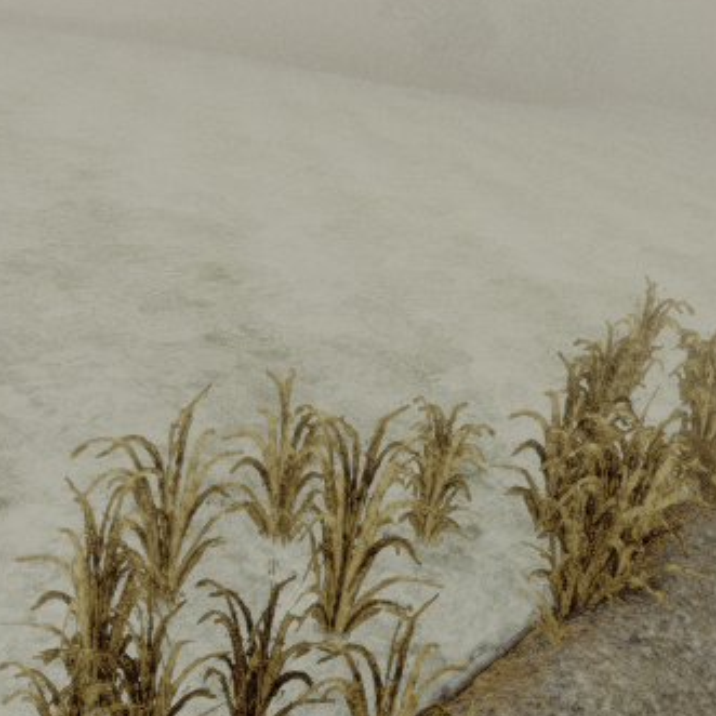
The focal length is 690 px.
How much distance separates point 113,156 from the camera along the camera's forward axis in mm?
15383

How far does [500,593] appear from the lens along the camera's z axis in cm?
567

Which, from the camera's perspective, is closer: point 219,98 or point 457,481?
point 457,481

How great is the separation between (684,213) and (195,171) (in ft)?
44.7

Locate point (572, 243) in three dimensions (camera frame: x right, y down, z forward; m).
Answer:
(4.79, -2.58, 14.69)

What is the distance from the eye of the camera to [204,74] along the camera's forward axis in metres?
27.6

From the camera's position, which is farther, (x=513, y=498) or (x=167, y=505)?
(x=513, y=498)

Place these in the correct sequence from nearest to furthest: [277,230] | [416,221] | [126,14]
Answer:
[277,230] < [416,221] < [126,14]

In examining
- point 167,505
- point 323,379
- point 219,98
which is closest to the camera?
point 167,505

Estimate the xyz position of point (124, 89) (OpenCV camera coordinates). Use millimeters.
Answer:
(-7232, -8593, 22314)

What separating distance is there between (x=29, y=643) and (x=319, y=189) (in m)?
12.1

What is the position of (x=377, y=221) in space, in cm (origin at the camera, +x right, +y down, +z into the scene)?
(46, -286, 1410)

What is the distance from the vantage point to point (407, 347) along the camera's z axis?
9.28m

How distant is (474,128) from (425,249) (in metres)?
16.1

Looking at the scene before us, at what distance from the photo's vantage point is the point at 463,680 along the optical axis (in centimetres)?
481

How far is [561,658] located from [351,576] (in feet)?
4.60

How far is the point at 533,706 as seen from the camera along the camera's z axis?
400cm

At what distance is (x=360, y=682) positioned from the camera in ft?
11.4

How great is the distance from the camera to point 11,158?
46.2 ft

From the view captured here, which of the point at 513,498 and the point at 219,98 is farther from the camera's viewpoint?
the point at 219,98

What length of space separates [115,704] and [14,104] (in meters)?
18.0
